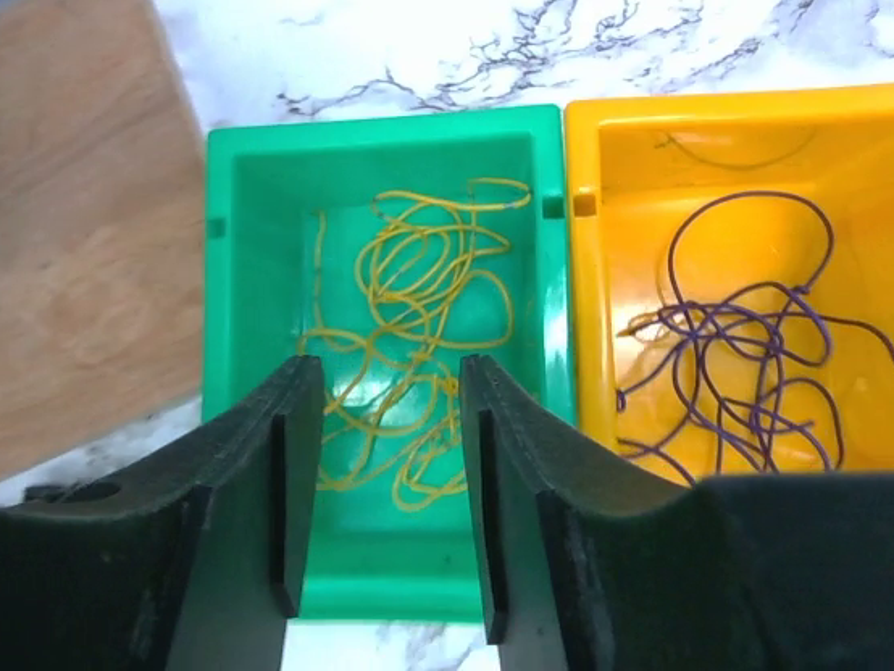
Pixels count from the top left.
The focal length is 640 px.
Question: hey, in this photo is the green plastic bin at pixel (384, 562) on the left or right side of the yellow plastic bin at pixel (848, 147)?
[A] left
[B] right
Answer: [A]

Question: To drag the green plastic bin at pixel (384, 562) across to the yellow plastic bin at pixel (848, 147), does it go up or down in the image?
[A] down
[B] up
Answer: [B]

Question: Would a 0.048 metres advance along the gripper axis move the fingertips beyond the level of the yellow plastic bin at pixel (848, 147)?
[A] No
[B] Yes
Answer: [A]

